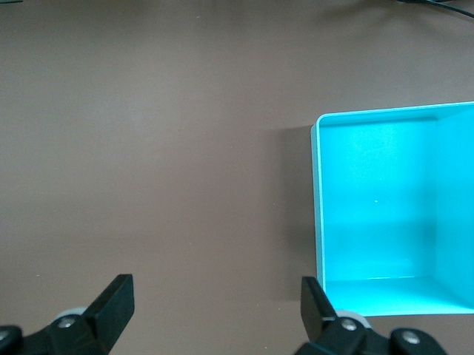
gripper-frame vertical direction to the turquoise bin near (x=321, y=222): Down.
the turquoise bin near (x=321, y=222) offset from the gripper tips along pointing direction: 10.7 in.
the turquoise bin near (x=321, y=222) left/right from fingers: 5.5 in to the right.
